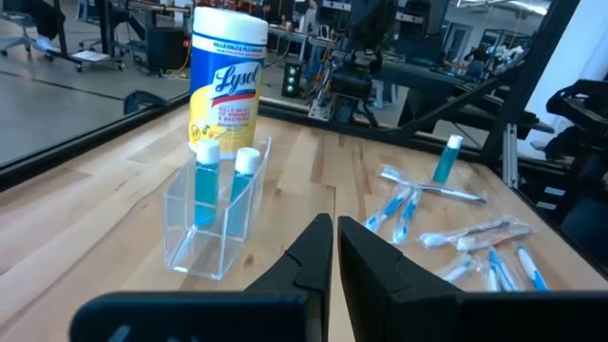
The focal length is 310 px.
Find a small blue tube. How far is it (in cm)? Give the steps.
Pixel: (207, 145)
Edges: (205, 224), (208, 139)
Size in pixels = √((208 - 205)² + (224 - 139)²) = 85 px
Actual size ≈ 8.9 cm
Depth = focal length × actual size / size in pixels = 310 × 8.9 / 85 = 32.5 cm
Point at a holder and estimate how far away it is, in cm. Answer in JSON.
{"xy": [203, 248], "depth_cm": 31.3}
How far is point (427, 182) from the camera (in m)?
0.581
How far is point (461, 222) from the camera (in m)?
0.470
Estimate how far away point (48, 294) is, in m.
0.239
